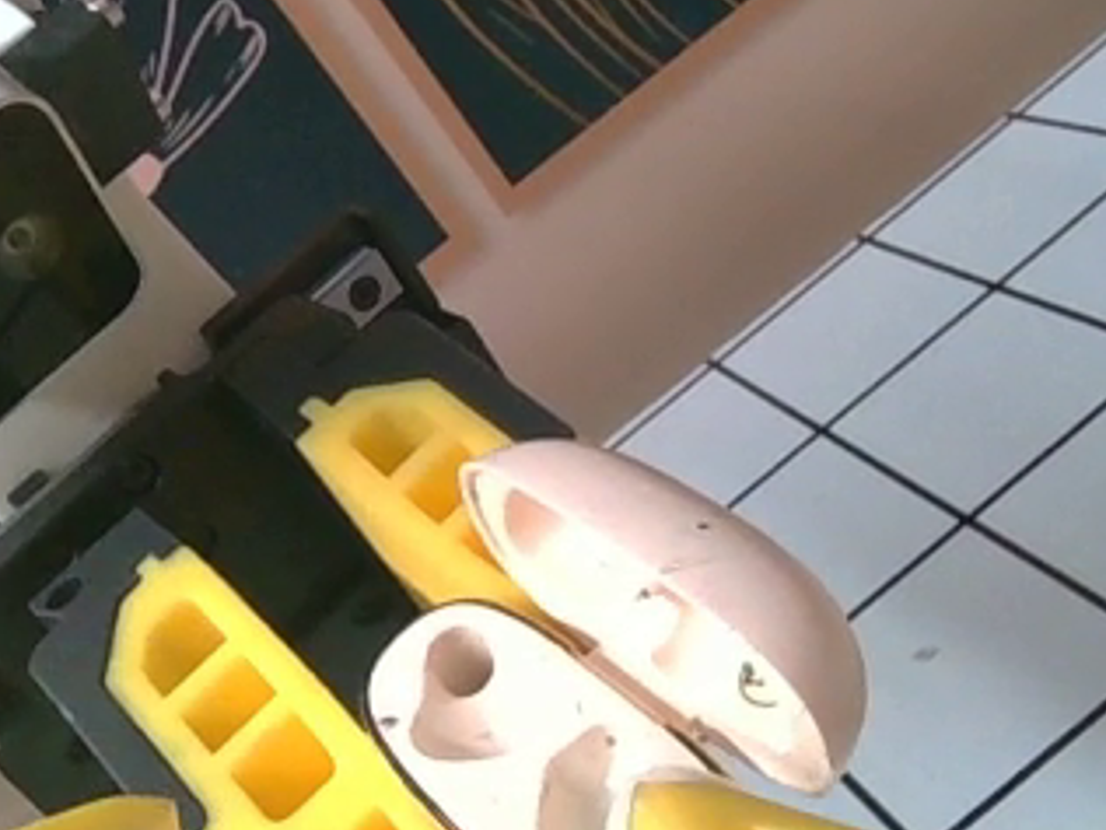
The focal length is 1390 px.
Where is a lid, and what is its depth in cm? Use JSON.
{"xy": [694, 614], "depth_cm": 13.3}
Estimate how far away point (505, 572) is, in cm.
15.9
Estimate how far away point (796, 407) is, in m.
0.630
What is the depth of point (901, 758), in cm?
45.1
